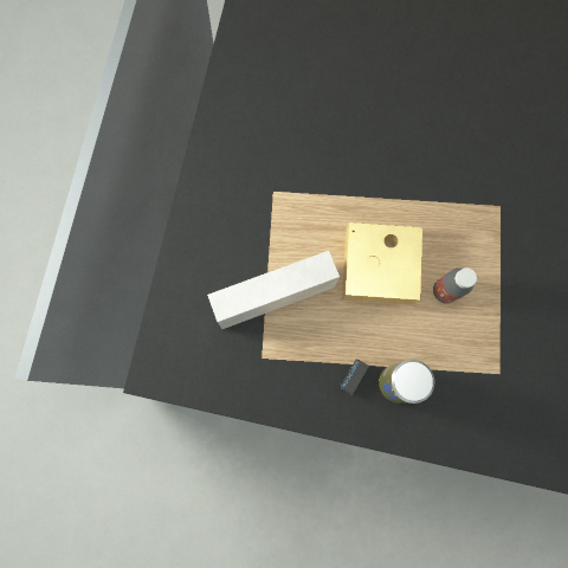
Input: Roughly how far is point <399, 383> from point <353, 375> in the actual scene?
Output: 117 mm
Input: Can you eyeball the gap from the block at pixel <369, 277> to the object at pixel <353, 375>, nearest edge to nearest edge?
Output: 103 mm
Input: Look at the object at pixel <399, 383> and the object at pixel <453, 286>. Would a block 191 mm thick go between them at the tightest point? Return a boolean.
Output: False
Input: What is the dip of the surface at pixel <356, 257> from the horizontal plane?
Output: 0°
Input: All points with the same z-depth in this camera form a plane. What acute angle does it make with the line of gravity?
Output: 80°
